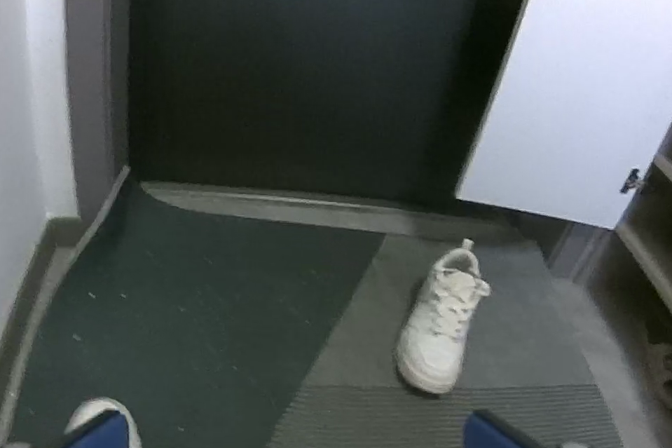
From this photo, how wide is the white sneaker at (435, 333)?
Approx. 9.7 centimeters.
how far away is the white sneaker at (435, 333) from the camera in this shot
Approx. 79.3 centimeters.
